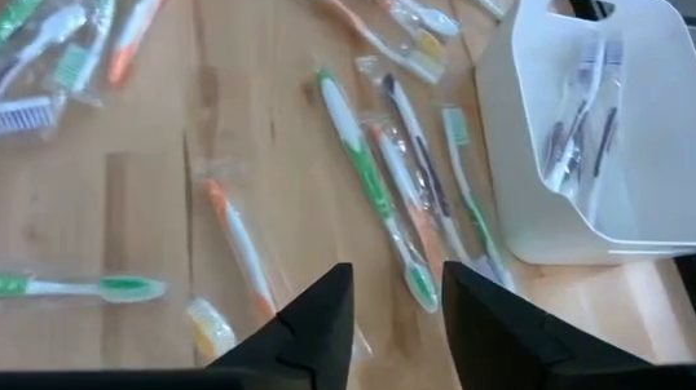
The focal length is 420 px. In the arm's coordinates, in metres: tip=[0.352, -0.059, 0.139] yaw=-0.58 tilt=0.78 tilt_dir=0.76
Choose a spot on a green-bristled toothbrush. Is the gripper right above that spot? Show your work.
Green-bristled toothbrush: at (352, 138)
Spot straight below the gripper: (328, 342)
Gap right in the image ≈ 0.010 m
Gap up in the image ≈ 0.131 m
Image right, in the arm's axes = (cos(yaw), sin(yaw)) = (cos(-0.58), sin(-0.58)) = (0.836, -0.548)
Image up, in the arm's axes = (-sin(yaw), cos(yaw)) = (0.548, 0.836)
Move = gap right × image right + gap up × image up = 0.010 × (0.836, -0.548) + 0.131 × (0.548, 0.836) = (0.080, 0.104) m
New position = tip + move = (0.352, -0.059) + (0.080, 0.104) = (0.432, 0.045) m
Length of the move = √(0.080² + 0.104²) = 0.131 m
Lined up (within 0.02 m)? 0.131 ≥ 0.02, so no
